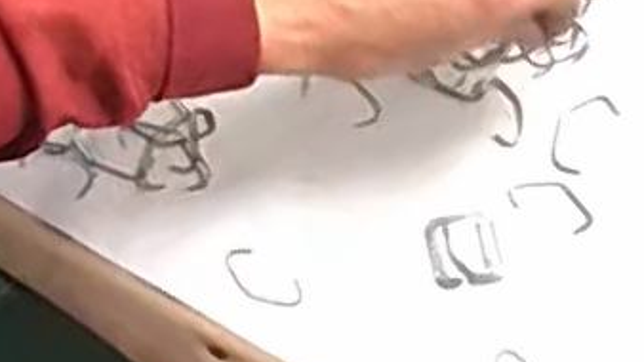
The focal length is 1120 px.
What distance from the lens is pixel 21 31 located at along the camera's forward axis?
1.247ft

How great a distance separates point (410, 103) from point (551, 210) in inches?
3.12

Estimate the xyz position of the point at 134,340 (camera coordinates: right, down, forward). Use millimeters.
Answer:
(-84, 71, 506)

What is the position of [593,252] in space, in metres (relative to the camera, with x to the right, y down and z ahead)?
(0.120, 0.031, 0.506)

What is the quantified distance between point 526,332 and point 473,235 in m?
0.047

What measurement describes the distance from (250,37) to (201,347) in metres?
0.153

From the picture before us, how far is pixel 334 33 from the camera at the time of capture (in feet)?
1.391

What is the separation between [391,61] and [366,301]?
116 millimetres

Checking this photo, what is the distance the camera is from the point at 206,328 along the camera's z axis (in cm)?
49.2

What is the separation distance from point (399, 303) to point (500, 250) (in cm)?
5.1

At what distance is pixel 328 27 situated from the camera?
0.423m

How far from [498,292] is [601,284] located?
0.045 m

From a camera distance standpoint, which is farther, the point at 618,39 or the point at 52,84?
the point at 618,39

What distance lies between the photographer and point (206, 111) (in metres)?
0.516

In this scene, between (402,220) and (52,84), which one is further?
(402,220)

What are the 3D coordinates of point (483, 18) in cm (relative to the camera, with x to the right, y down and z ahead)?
(6.1, -6.2, 42.8)

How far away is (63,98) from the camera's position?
402mm

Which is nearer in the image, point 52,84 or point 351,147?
point 52,84

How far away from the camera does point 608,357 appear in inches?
19.41

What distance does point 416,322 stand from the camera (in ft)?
1.622

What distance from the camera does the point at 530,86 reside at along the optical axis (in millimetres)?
524
